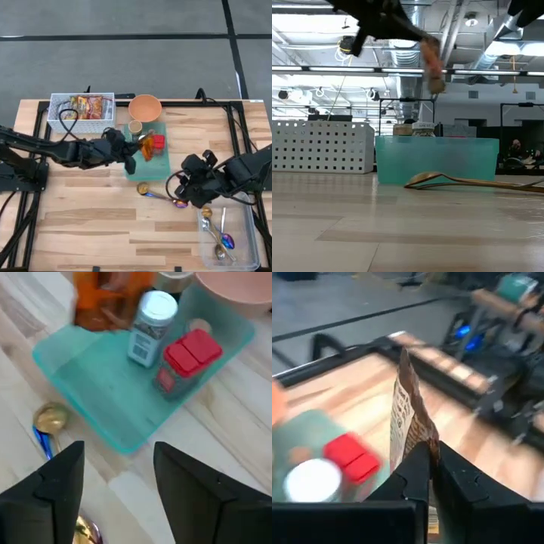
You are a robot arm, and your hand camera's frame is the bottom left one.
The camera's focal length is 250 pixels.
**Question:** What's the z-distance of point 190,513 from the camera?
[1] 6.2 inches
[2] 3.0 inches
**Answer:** [2]

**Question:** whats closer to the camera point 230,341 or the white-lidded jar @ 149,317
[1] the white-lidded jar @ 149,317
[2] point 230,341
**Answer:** [1]

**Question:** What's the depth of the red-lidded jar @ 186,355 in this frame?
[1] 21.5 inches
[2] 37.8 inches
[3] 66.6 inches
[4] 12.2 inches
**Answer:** [4]

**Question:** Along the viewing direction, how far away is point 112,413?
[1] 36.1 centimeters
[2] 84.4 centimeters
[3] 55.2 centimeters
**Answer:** [1]

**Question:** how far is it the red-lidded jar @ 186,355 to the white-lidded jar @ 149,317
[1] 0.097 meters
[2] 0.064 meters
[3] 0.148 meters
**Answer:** [2]

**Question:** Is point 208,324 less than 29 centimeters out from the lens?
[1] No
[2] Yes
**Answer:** [1]

